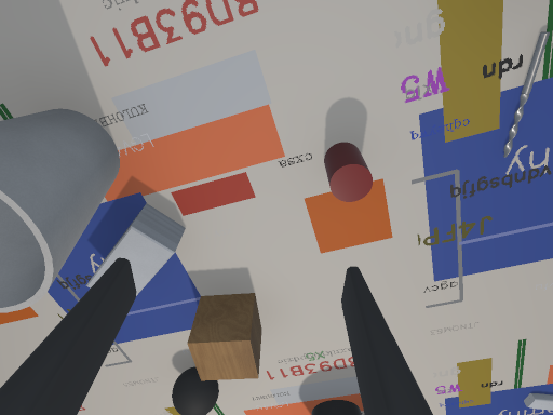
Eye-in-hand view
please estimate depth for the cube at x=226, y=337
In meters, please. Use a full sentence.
The estimated depth of the cube at x=226, y=337 from the camera is 0.226 m.
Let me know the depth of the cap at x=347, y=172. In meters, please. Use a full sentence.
Measured from the camera, the cap at x=347, y=172 is 0.170 m away.
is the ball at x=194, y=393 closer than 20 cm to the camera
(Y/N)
N
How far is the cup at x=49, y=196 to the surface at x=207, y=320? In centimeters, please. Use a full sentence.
Measured in 3D, the distance from the cup at x=49, y=196 to the surface at x=207, y=320 is 14.3 cm.
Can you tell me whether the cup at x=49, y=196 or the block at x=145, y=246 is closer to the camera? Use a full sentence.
Looking at the cup at x=49, y=196 and the block at x=145, y=246, what sits nearer the lens is the cup.
